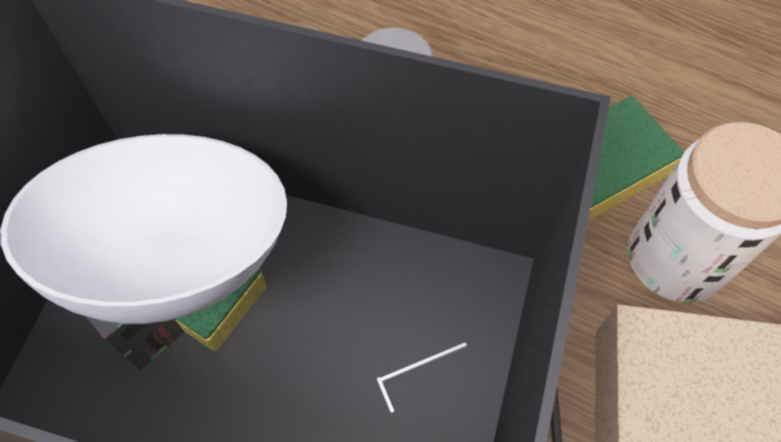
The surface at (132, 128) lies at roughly 23.6 inches from the camera.
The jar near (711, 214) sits 18.7 inches from the camera.
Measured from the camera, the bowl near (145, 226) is 20.4 inches away.
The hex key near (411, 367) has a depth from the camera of 21.9 inches.
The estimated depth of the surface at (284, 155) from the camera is 22.3 inches.
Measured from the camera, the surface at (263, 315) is 22.7 inches away.
